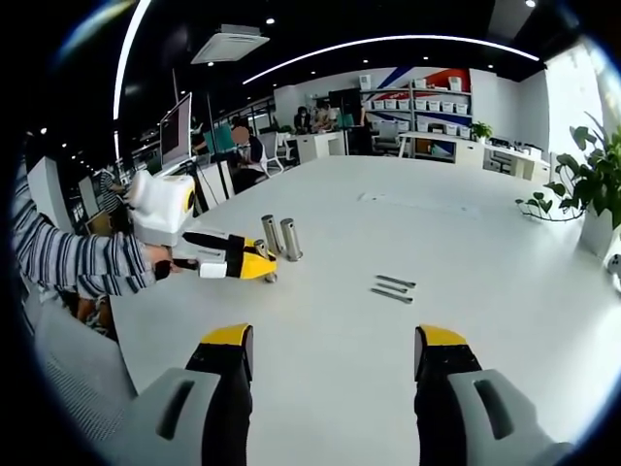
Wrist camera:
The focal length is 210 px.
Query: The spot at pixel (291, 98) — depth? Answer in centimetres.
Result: The depth is 500.5 centimetres.
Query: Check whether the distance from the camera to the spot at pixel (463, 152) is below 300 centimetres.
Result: Yes
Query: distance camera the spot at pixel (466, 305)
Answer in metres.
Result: Approximately 0.193 metres.
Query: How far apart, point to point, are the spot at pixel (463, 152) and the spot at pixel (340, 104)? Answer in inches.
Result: ~100.8 inches
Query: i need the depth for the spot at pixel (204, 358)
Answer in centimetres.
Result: Roughly 6.6 centimetres.
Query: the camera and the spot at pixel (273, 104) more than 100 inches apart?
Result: Yes
